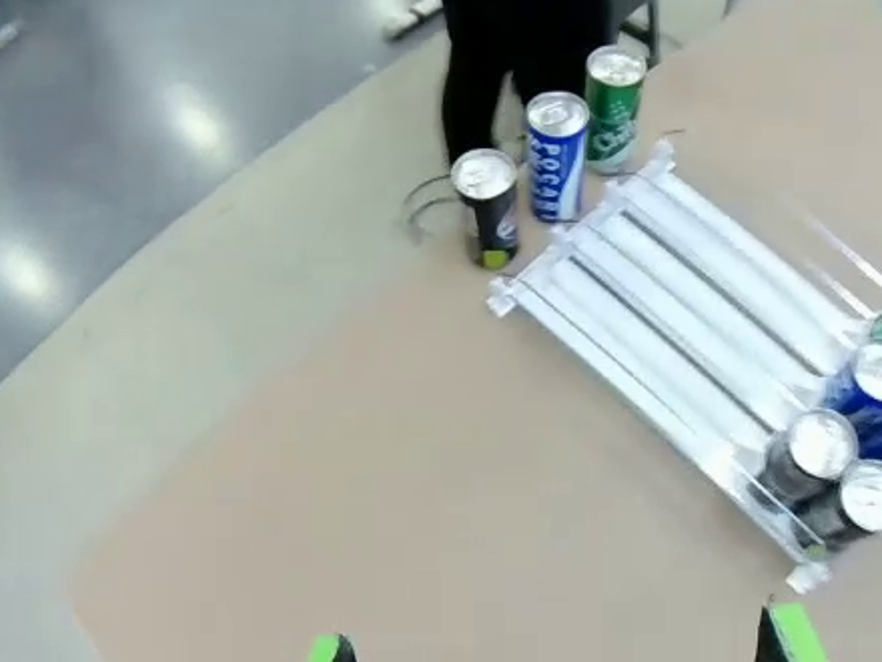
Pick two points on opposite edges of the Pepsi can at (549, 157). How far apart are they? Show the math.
Actual size ≈ 4.7 cm
Endpoints: (530, 157), (584, 157)
Size in the image = 584 - 530 = 54 px
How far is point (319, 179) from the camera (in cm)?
176.6
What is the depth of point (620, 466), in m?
0.611
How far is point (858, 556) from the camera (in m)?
0.580
